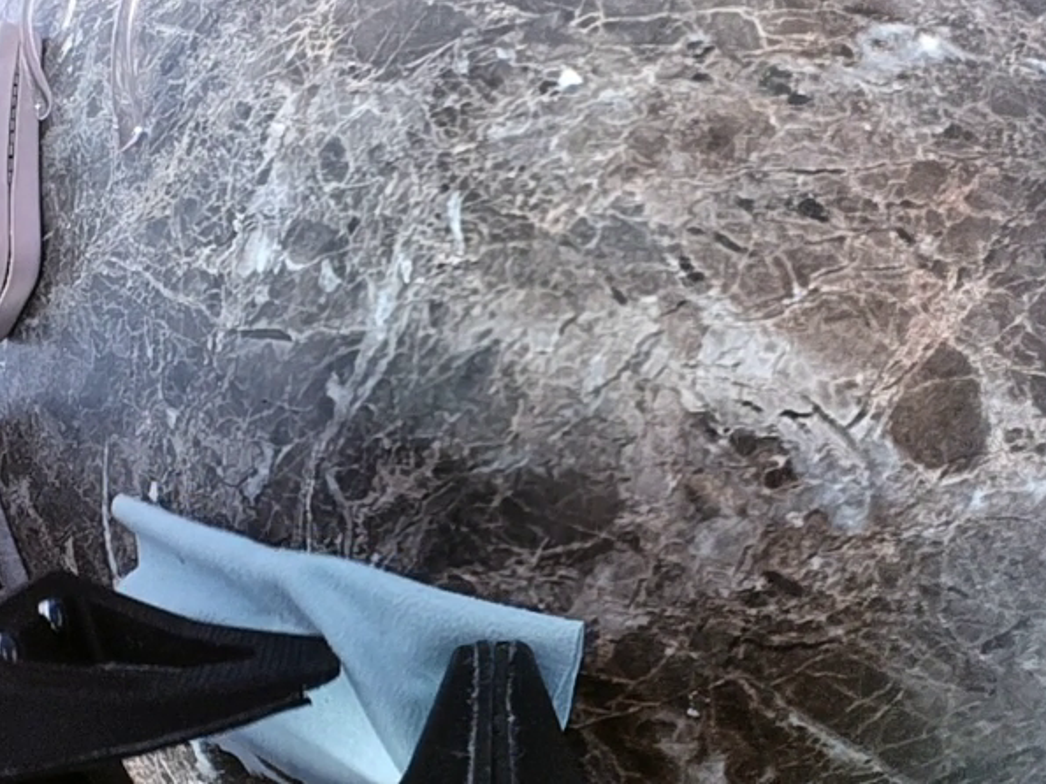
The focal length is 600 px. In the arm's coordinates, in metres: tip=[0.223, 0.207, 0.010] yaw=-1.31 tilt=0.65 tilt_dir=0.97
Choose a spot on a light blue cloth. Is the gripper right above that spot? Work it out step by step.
Light blue cloth: pixel (350, 635)
Where the gripper would land: (504, 658)
Gap right in the image ≈ -0.033 m
Gap up in the image ≈ -0.002 m
Image right, in the arm's axes = (cos(yaw), sin(yaw)) = (cos(-1.31), sin(-1.31)) = (0.258, -0.966)
Image up, in the arm's axes = (-sin(yaw), cos(yaw)) = (0.966, 0.258)
Move = gap right · image right + gap up · image up = -0.033 · (0.258, -0.966) + (-0.002) · (0.966, 0.258) = (-0.010, 0.031) m
New position = tip + move = (0.223, 0.207) + (-0.010, 0.031) = (0.213, 0.238) m
Distance to move = √((-0.010)² + 0.031²) = 0.033 m
Lined up (within 0.02 m)? 0.033 ≥ 0.02, so no
